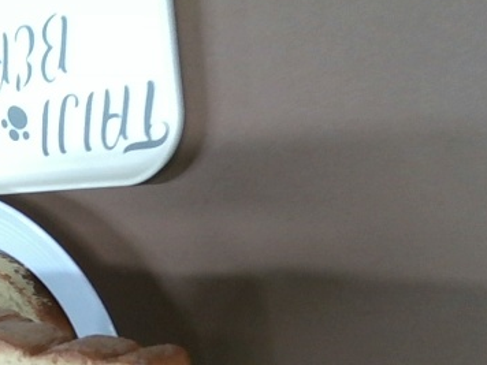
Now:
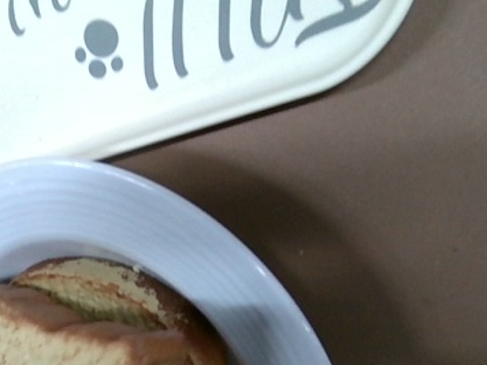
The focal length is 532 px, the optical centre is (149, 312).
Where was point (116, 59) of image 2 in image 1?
[25, 132]
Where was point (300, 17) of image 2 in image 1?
[126, 138]
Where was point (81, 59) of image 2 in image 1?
[4, 126]
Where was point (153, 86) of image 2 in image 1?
[46, 154]
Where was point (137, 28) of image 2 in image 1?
[38, 118]
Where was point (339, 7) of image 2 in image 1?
[145, 138]
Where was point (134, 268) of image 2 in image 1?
[24, 266]
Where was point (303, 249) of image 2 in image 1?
[125, 269]
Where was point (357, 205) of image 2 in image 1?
[153, 250]
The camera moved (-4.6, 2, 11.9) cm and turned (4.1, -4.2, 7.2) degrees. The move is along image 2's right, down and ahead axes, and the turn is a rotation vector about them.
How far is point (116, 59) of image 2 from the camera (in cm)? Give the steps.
Same point in image 1: (25, 132)
Lens distortion: small
Without the rotation = (25, 132) rotated by (-4.1, 4.2, -7.2) degrees = (49, 190)
Disparity in y = 190 - 59 = 131 px
Pixels from centre = 190 - 312 = -122 px
Depth = (focal length · move down - pixels from centre · move ahead) / disparity = (532 · 2 - (-122) · 11.9) / 131 = (1064 - (-1451.8)) / 131 = 2515.8 / 131 = 19.2 cm
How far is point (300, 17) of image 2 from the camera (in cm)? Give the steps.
Same point in image 1: (126, 138)
Lens distortion: small
Without the rotation = (126, 138) rotated by (-4.1, 4.2, -7.2) degrees = (146, 181)
Disparity in y = 181 - 17 = 164 px
Pixels from centre = 181 - 312 = -131 px
Depth = (focal length · move down - pixels from centre · move ahead) / disparity = (532 · 2 - (-131) · 11.9) / 164 = (1064 - (-1558.9)) / 164 = 2622.9 / 164 = 16.0 cm
